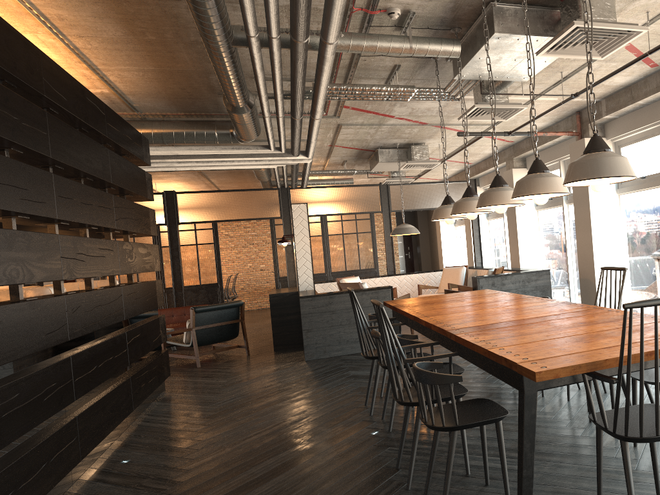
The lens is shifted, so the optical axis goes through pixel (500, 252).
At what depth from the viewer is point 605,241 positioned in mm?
7717

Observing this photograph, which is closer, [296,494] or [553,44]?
[296,494]

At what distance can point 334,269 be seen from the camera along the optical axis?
1197cm

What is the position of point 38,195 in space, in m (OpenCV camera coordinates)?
(-2.71, -0.34, 3.15)

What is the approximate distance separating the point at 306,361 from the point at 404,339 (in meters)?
3.83

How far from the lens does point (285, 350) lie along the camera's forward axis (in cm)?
768

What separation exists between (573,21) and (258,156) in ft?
17.0

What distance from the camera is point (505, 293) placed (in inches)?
208

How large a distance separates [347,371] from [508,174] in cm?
558

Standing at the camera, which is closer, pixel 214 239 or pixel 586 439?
pixel 586 439

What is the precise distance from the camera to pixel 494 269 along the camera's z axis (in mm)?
8331

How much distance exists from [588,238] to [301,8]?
5.44 m

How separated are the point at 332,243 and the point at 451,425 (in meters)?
10.1

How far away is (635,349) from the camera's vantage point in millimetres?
2341

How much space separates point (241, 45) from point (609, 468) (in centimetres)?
370

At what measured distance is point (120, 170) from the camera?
4768mm

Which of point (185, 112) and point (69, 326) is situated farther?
point (185, 112)

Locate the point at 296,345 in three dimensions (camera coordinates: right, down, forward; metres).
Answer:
(-2.98, 1.36, 7.86)

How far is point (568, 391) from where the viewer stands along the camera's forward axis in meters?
4.24

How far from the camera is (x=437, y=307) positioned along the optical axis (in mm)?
4601

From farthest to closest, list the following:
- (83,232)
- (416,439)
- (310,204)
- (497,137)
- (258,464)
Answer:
1. (310,204)
2. (497,137)
3. (83,232)
4. (258,464)
5. (416,439)

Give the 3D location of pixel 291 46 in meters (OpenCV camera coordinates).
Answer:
(-1.41, -1.39, 3.62)

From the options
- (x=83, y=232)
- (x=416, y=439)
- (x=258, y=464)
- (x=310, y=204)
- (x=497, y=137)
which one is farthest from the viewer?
(x=310, y=204)
